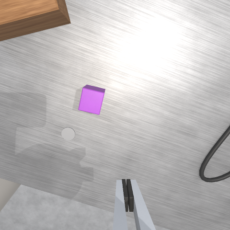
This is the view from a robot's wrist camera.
If I'm looking through this camera, how far away is the coin at pixel (x=68, y=133)? -> 25.8 centimetres.
Find the distance between the block at pixel (x=91, y=99) and the camera. -> 20.6 centimetres.
camera to the spot at pixel (x=54, y=184) distance pls -> 28.2 centimetres.
farther from camera: the spot at pixel (x=153, y=67) or the spot at pixel (x=193, y=208)? -> The spot at pixel (x=193, y=208).
Is the distance from the camera to the spot at pixel (x=68, y=208) greater than the distance to the spot at pixel (x=189, y=51)? Answer yes or no. -> Yes.
Estimate, in the real 3D scene, the distance from the block at pixel (x=91, y=99) to the coin at pixel (x=68, y=133). -> 8.2 centimetres.
